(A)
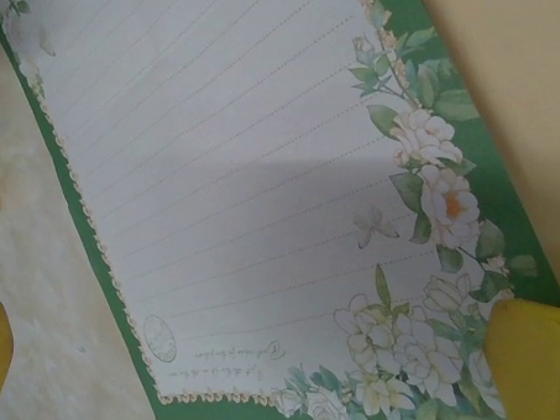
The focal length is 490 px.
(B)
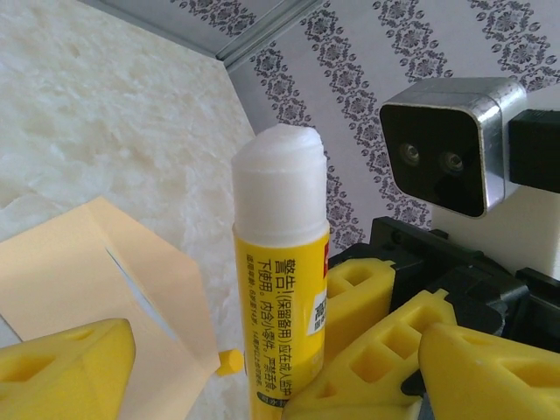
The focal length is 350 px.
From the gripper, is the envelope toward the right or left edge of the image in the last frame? left
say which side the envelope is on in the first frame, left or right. right
